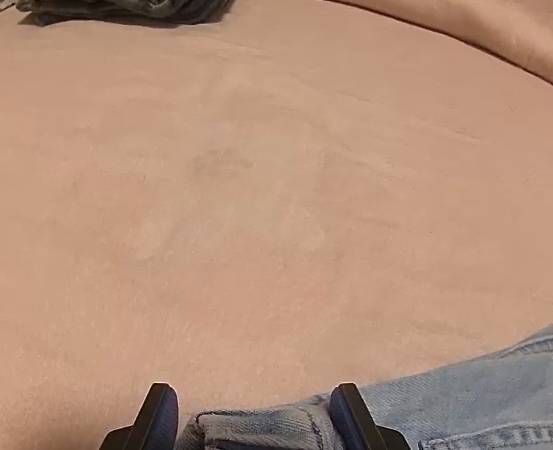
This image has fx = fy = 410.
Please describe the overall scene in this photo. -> The photo looks down on a broad, soft, pinkish-beige fabric surface. A dark item of clothing rests near the top left, and light blue denim lies along the bottom right. Two dark gripper fingertips are visible at the bottom edge, close to the denim.
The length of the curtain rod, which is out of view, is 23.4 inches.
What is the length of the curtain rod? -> The curtain rod is 23.4 inches long.
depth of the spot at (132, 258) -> about 16.4 centimeters
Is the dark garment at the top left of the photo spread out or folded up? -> The dark garment is folded up.
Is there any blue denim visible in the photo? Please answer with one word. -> Yes
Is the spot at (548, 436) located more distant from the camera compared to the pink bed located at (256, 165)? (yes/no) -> no
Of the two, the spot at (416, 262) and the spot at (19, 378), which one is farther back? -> the spot at (416, 262)
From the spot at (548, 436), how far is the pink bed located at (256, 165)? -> about 19.0 centimeters
